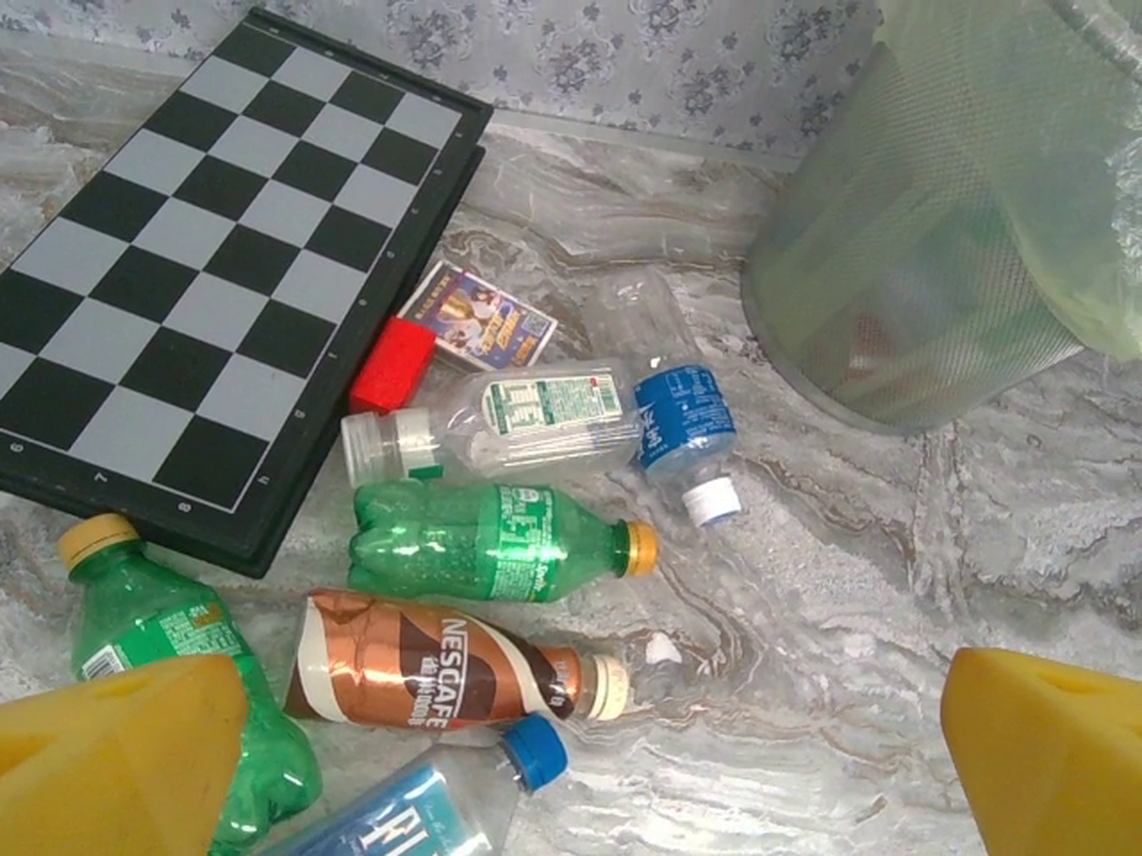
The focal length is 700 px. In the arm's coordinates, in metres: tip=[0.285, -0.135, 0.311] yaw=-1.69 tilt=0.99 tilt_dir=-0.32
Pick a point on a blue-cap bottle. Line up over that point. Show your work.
Blue-cap bottle: pixel (430, 812)
Spot straight below the gripper: (424, 782)
Offset right in the image ≈ 0.003 m
Offset up in the image ≈ -0.012 m
Image right, in the arm's axes = (cos(yaw), sin(yaw)) = (cos(-1.69), sin(-1.69)) = (-0.119, -0.993)
Image up, in the arm's axes = (-sin(yaw), cos(yaw)) = (0.993, -0.119)
Move = offset right * image right + offset up * image up = 0.003 * (-0.119, -0.993) + (-0.012) * (0.993, -0.119) = (-0.012, -0.002) m
Target = tip + move = (0.285, -0.135) + (-0.012, -0.002) = (0.273, -0.137) m
Distance to move = sqrt((-0.012)^2 + (-0.002)^2) = 0.012 m
Lined up before moving (within 0.02 m)? 0.012 < 0.02, so yes
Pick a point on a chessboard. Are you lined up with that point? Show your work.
Chessboard: pixel (216, 250)
Spot straight below the gripper: (424, 782)
Offset right in the image ≈ -0.146 m
Offset up in the image ≈ 0.267 m
Image right, in the arm's axes = (cos(yaw), sin(yaw)) = (cos(-1.69), sin(-1.69)) = (-0.119, -0.993)
Image up, in the arm's axes = (-sin(yaw), cos(yaw)) = (0.993, -0.119)
Move = offset right * image right + offset up * image up = -0.146 * (-0.119, -0.993) + 0.267 * (0.993, -0.119) = (0.283, 0.113) m
Target = tip + move = (0.285, -0.135) + (0.283, 0.113) = (0.568, -0.022) m
Distance to move = sqrt(0.283^2 + 0.113^2) = 0.305 m
Lined up (within 0.02 m)? 0.305 >= 0.02, so no
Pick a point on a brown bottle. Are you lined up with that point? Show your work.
Brown bottle: pixel (430, 662)
Spot straight below the gripper: (424, 782)
Offset right in the image ≈ -0.003 m
Offset up in the image ≈ 0.048 m
Image right, in the arm's axes = (cos(yaw), sin(yaw)) = (cos(-1.69), sin(-1.69)) = (-0.119, -0.993)
Image up, in the arm's axes = (-sin(yaw), cos(yaw)) = (0.993, -0.119)
Move = offset right * image right + offset up * image up = -0.003 * (-0.119, -0.993) + 0.048 * (0.993, -0.119) = (0.048, -0.003) m
Target = tip + move = (0.285, -0.135) + (0.048, -0.003) = (0.333, -0.138) m
Distance to move = sqrt(0.048^2 + (-0.003)^2) = 0.048 m
Lined up (within 0.02 m)? 0.048 >= 0.02, so no
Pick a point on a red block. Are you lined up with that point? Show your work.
Red block: pixel (395, 366)
Spot straight below the gripper: (424, 782)
Offset right in the image ≈ -0.039 m
Offset up in the image ≈ 0.215 m
Image right, in the arm's axes = (cos(yaw), sin(yaw)) = (cos(-1.69), sin(-1.69)) = (-0.119, -0.993)
Image up, in the arm's axes = (-sin(yaw), cos(yaw)) = (0.993, -0.119)
Move = offset right * image right + offset up * image up = -0.039 * (-0.119, -0.993) + 0.215 * (0.993, -0.119) = (0.218, 0.013) m
Target = tip + move = (0.285, -0.135) + (0.218, 0.013) = (0.503, -0.122) m
Distance to move = sqrt(0.218^2 + 0.013^2) = 0.218 m
Lined up (within 0.02 m)? 0.218 >= 0.02, so no
